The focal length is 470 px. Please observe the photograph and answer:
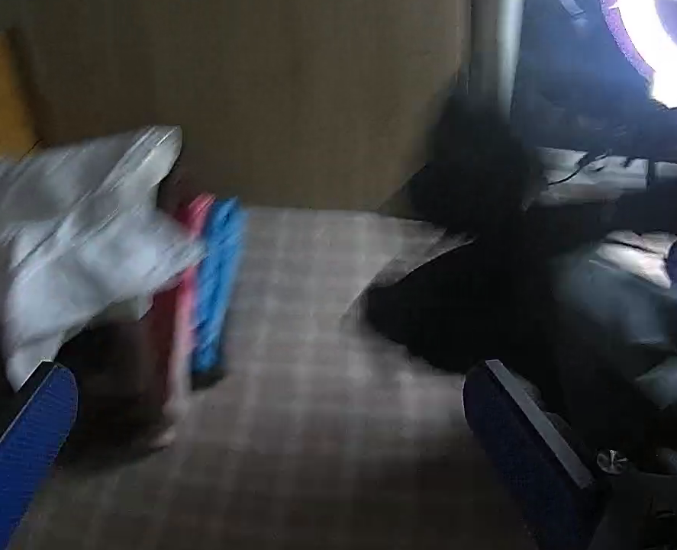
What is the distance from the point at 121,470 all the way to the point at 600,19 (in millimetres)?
770

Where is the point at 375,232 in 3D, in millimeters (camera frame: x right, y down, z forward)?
(47, -54, 598)

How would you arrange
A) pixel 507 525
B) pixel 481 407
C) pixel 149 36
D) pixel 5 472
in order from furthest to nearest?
pixel 149 36, pixel 507 525, pixel 481 407, pixel 5 472

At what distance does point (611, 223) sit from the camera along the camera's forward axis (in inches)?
7.13

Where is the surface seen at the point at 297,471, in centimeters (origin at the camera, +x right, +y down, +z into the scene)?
(-3.0, 16.3, 36.3)

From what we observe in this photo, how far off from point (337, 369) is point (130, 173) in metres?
0.259

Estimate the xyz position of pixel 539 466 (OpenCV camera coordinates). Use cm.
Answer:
(4.0, 3.7, 7.9)

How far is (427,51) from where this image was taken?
0.484m

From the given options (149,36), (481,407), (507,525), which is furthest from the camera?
(149,36)

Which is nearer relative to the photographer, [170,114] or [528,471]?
[528,471]

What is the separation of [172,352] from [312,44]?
36.6cm

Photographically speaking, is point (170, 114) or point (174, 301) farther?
point (170, 114)

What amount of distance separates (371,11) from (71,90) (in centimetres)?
41.0

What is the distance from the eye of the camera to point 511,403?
0.094 meters

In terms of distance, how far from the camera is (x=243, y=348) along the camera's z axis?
0.458 metres

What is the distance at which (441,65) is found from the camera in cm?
49.1

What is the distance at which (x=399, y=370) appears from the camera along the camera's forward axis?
1.459 feet

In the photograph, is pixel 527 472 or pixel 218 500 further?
pixel 218 500

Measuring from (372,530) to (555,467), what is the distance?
11.83 inches

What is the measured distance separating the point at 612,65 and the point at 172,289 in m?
0.646

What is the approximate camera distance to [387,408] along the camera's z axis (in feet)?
1.348

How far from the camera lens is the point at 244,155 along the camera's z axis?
567 millimetres

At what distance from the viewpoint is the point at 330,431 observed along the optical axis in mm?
393
